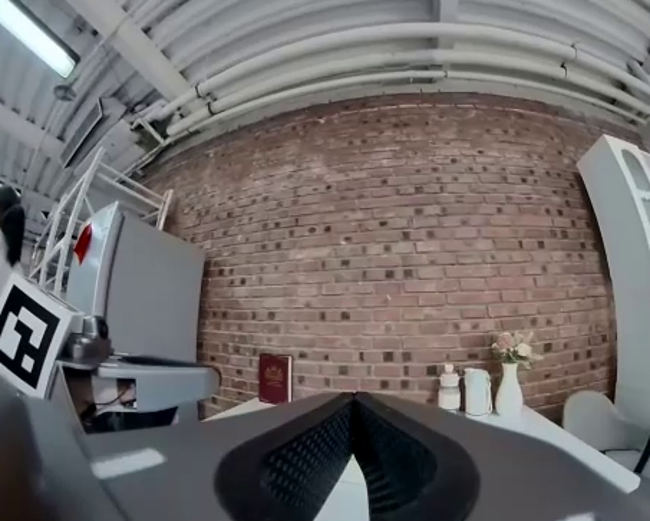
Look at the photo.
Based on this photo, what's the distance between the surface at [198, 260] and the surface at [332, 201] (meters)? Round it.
0.77
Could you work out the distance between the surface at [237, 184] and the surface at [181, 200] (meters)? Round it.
0.56
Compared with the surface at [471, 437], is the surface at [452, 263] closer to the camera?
No.
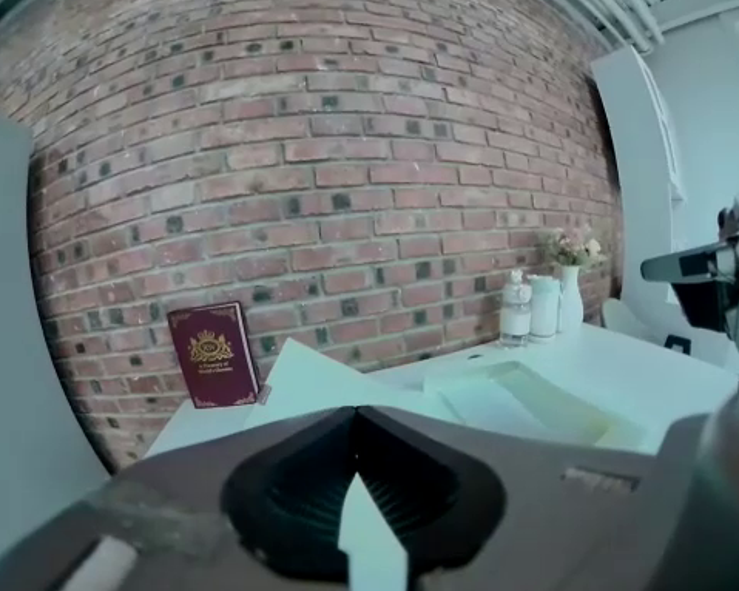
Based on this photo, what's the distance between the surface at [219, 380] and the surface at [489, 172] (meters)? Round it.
0.85
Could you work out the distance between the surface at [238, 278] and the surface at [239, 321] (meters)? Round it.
0.10
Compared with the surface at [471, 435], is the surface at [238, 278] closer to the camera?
No.
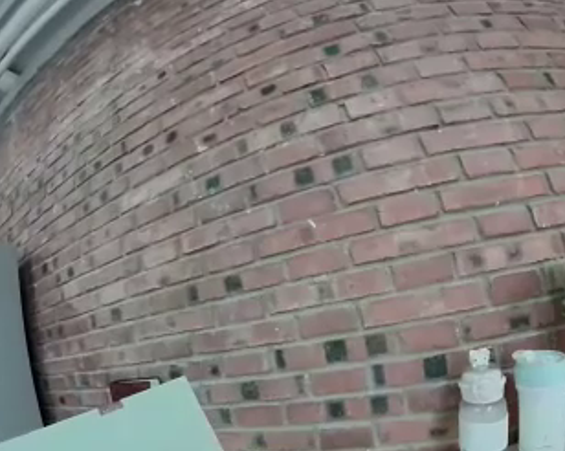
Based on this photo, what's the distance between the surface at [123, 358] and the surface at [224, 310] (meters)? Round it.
0.34
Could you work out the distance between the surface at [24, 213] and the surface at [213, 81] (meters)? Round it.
0.90
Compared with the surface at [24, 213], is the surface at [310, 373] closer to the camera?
Yes.
